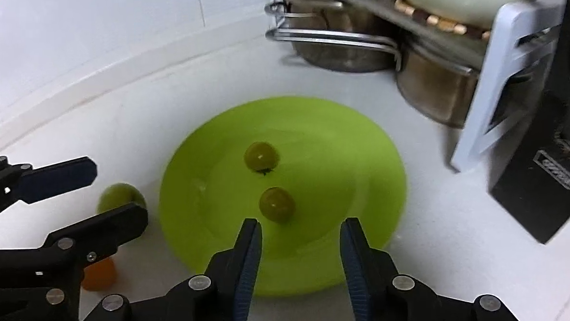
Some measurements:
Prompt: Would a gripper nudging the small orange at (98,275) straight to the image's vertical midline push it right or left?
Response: right

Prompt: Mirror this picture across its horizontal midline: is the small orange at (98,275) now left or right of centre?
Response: left

